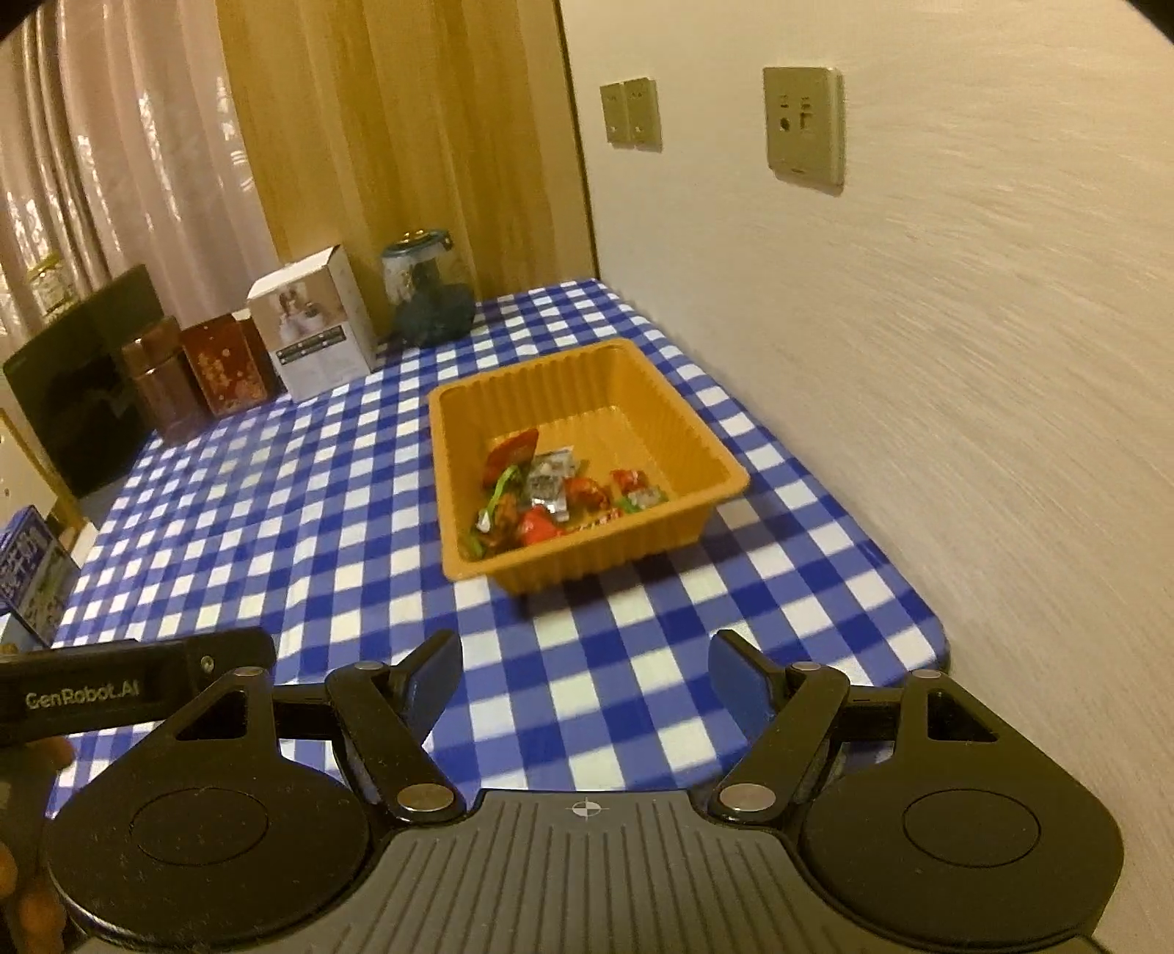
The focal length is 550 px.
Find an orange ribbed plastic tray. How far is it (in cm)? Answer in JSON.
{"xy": [601, 398], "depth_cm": 57.0}
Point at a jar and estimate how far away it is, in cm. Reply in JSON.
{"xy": [425, 279], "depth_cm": 70.8}
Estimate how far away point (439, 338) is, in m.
0.765
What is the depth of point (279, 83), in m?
0.524
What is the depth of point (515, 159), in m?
0.727
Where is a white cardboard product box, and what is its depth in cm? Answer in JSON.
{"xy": [307, 310], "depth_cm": 65.1}
